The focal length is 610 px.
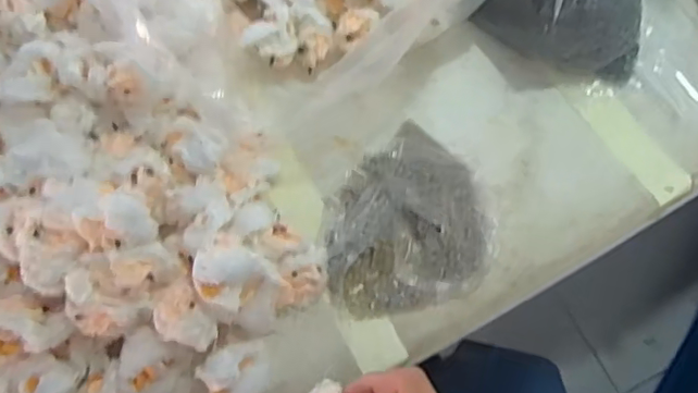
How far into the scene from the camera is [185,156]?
0.543 metres

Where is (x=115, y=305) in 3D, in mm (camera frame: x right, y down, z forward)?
(-178, 83, 461)

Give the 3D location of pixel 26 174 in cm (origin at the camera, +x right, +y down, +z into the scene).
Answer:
(-26.4, -1.7, 50.0)

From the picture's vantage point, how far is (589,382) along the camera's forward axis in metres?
1.190

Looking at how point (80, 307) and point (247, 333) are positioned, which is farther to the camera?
point (247, 333)

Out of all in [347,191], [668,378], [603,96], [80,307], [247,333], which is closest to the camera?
[80,307]

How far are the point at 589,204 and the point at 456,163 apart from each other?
0.133 m

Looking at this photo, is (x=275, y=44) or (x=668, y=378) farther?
(x=668, y=378)

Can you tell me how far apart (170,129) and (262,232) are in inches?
5.77

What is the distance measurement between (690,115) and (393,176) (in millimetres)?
310

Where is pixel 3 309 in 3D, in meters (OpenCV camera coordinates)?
(-0.270, 0.089, 0.473)

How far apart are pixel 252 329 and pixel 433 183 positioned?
209 mm

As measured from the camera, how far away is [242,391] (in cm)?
49.2

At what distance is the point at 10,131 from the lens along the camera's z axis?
21.59 inches

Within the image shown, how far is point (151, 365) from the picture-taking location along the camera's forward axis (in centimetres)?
48.2

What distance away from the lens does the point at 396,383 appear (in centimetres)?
40.3

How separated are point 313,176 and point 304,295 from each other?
125mm

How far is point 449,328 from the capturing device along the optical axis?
0.537m

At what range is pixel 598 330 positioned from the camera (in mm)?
1225

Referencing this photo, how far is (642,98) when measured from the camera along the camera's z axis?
2.056 ft

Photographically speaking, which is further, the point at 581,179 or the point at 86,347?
the point at 581,179

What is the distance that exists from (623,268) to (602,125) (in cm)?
74.5

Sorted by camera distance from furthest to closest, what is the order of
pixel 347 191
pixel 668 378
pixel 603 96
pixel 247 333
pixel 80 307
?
pixel 668 378
pixel 603 96
pixel 347 191
pixel 247 333
pixel 80 307
